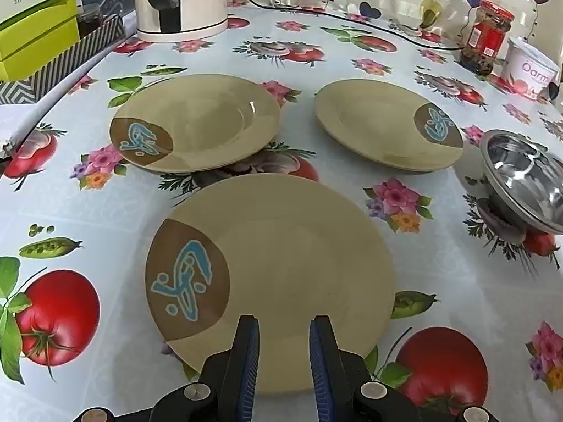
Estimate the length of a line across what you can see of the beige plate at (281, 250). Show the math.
Actual size ≈ 14.9 cm
Edges: (153, 239), (388, 322)
Apparent size = √((388 - 153)² + (322 - 239)²) = 249 px
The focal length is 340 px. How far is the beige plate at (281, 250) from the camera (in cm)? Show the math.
Distance = focal length · actual size / apparent size = 340 · 14.9 / 249 = 20.3 cm
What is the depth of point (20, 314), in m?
0.173
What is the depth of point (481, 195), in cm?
27.3
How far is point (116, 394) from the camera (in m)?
0.156
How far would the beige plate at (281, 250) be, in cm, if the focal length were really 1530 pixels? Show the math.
Distance = focal length · actual size / apparent size = 1530 · 14.9 / 249 = 91.6 cm
